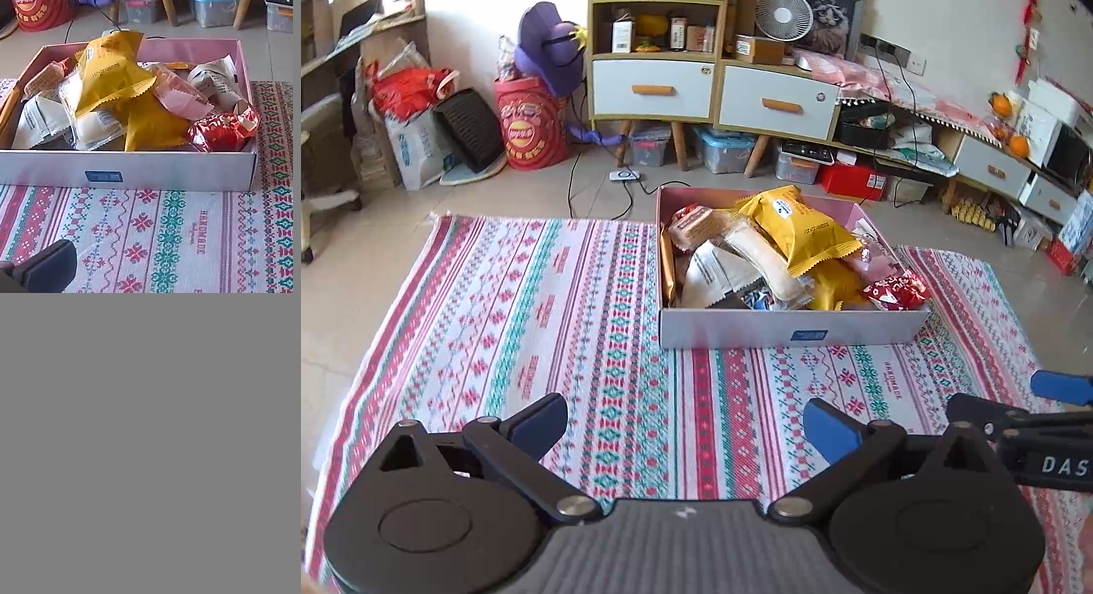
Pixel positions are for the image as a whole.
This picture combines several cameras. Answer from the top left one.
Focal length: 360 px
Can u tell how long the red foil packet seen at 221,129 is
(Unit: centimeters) That's around 6 centimeters.
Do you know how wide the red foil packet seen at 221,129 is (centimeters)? 3 centimeters or so.
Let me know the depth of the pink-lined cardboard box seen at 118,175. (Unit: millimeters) Roughly 296 millimeters from the viewpoint.
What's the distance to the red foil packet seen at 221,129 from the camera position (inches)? That's 11 inches.
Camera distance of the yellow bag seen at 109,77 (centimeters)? Roughly 28 centimeters.
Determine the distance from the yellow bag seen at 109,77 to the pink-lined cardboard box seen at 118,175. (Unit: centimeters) Estimated: 8 centimeters.
